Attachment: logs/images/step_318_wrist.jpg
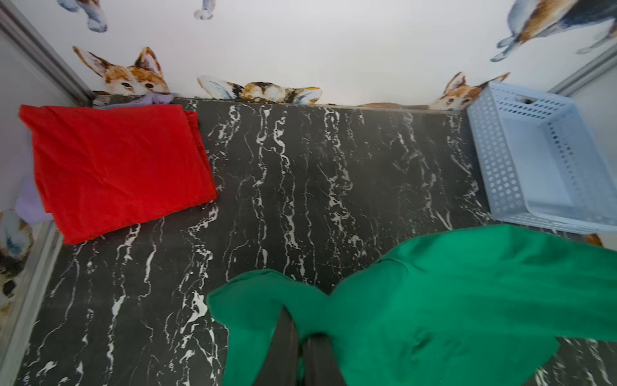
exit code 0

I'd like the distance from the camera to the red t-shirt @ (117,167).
361 millimeters
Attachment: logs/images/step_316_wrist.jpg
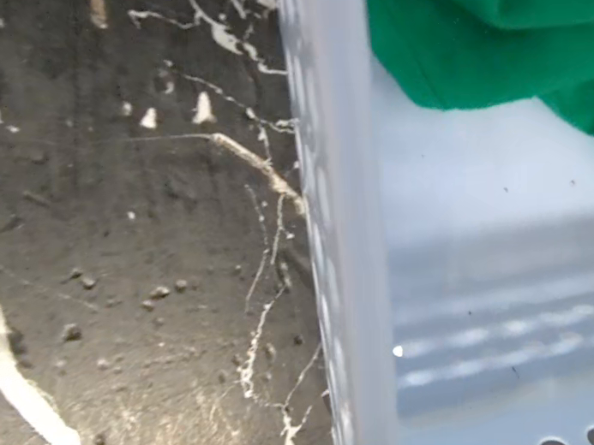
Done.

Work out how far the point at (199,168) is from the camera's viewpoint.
132 millimeters
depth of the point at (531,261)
148 millimeters
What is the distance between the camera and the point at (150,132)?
129 millimeters
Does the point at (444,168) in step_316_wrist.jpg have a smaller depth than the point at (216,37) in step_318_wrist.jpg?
yes
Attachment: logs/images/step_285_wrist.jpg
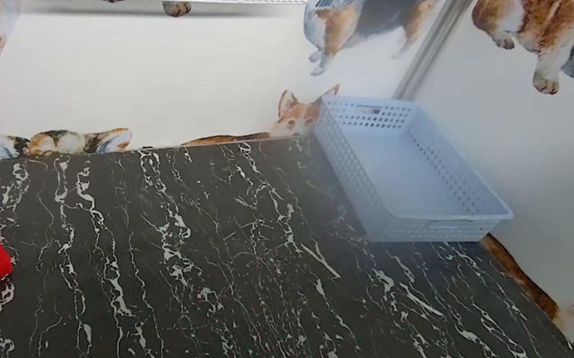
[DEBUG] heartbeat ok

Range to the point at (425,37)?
1028 millimeters
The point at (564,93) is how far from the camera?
869 millimeters
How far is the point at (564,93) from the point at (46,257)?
894 millimeters
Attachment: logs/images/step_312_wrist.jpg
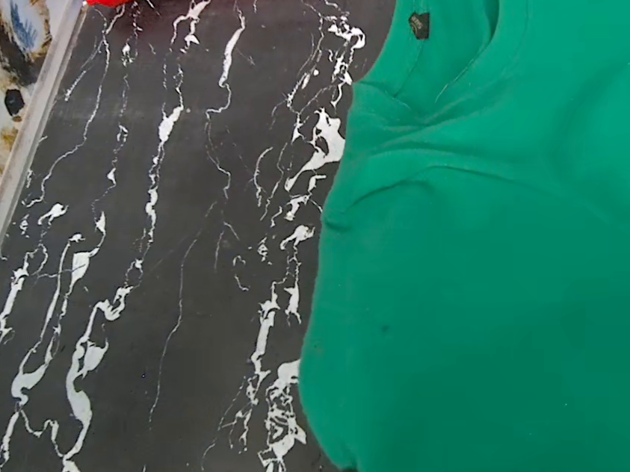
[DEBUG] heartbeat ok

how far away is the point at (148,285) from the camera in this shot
345 millimeters
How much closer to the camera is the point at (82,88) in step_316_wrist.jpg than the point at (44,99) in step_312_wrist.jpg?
311 millimeters
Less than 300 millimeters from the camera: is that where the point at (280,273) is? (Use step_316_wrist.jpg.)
yes
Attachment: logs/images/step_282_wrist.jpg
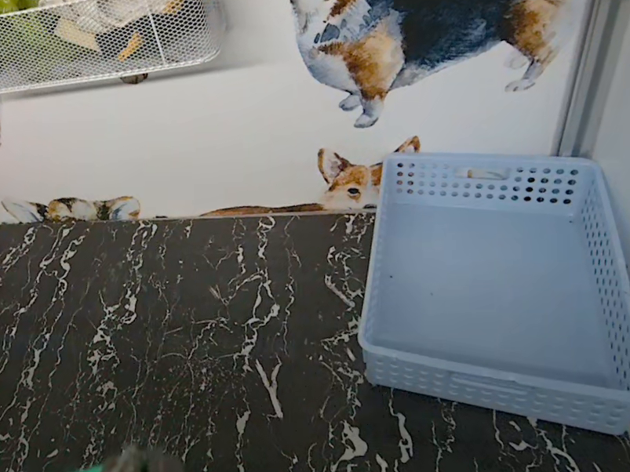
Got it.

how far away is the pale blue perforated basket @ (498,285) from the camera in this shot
789 millimeters
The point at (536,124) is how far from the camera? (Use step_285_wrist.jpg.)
904 millimeters
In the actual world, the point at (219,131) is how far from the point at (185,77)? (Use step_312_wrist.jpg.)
56 millimeters
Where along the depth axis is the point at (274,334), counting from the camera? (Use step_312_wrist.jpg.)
307 millimeters
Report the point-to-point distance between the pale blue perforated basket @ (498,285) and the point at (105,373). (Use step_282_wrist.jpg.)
531 millimeters
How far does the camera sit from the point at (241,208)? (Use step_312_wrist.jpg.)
340 millimeters
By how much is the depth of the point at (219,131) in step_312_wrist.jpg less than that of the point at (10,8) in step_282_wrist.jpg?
184 millimeters
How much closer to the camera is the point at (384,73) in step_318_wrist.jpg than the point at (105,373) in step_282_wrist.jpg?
217 millimeters
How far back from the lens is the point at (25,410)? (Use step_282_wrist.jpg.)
679 millimeters
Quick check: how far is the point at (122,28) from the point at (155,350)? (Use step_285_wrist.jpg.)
462 millimeters
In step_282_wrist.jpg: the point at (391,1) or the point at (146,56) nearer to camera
the point at (146,56)
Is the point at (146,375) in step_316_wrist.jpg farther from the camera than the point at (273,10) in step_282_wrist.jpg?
no
